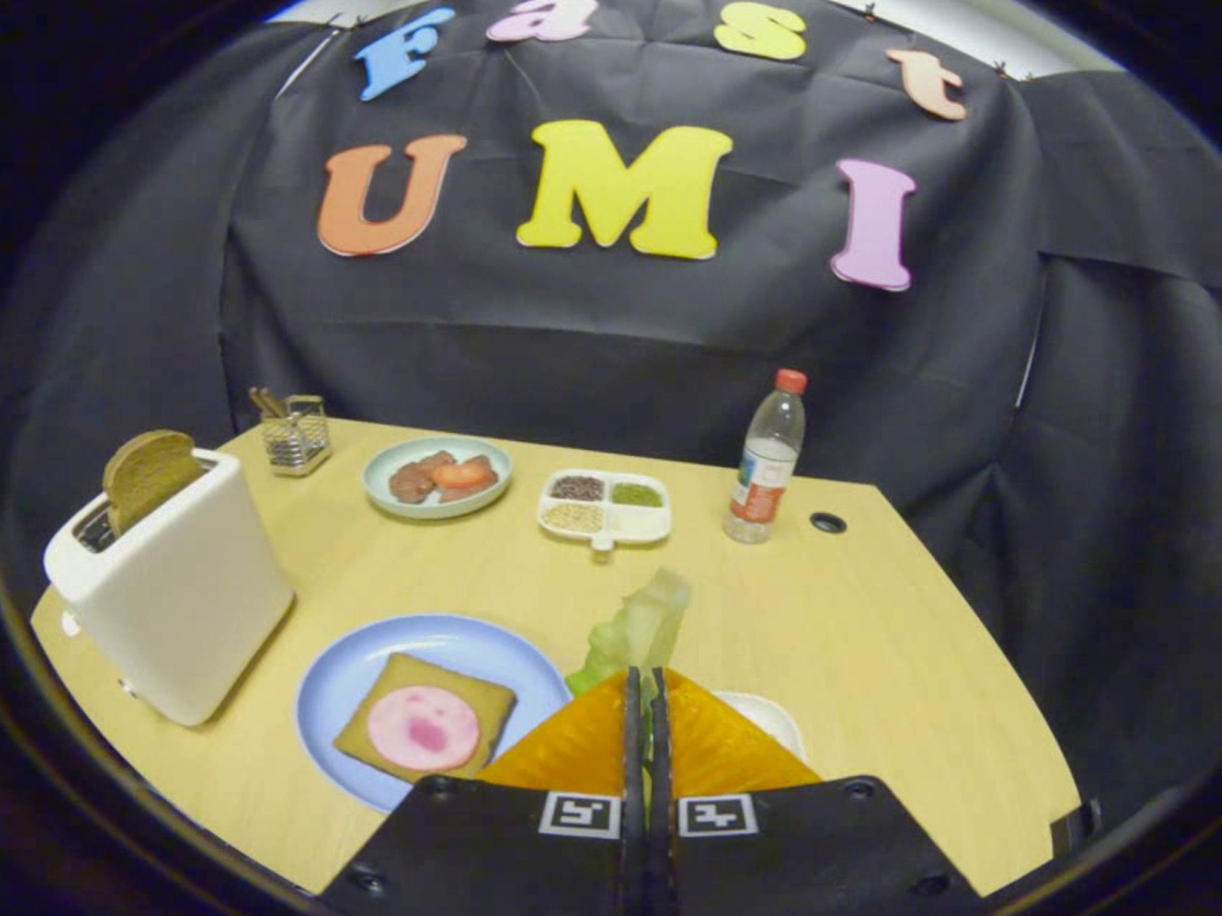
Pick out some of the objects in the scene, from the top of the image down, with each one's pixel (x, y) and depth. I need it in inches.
- colorful foam letter: [672, 176]; 25.5 in
- colorful foam letter: [343, 229]; 23.9 in
- colorful foam letter: [871, 255]; 27.4 in
- plastic bottle: [773, 440]; 19.5 in
- wire utensil holder: [297, 443]; 19.2 in
- white plate: [378, 470]; 21.8 in
- white divided tray: [631, 525]; 21.2 in
- blue plate: [333, 686]; 9.3 in
- white plate: [768, 715]; 11.8 in
- pink ham slice: [415, 728]; 8.6 in

